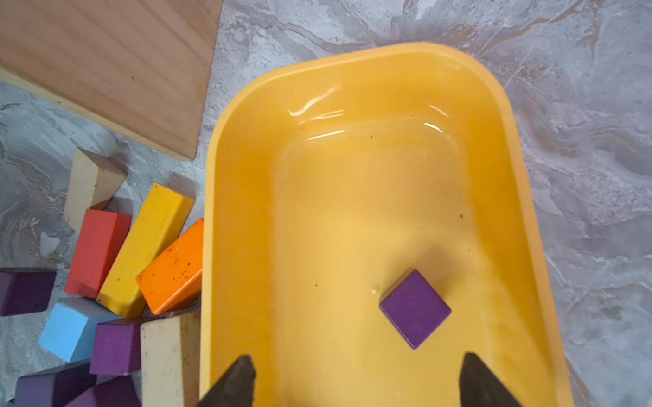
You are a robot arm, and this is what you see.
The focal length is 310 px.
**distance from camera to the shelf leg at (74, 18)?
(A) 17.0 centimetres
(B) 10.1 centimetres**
A

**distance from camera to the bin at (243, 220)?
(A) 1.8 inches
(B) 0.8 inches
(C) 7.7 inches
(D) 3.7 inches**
C

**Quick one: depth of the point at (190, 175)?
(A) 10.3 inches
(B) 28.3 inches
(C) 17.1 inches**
A

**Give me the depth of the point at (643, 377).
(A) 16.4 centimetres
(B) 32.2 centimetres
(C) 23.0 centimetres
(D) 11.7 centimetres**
A

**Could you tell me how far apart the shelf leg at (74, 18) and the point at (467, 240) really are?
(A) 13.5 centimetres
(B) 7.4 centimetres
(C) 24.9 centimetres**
C

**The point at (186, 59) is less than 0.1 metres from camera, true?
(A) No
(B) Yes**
A

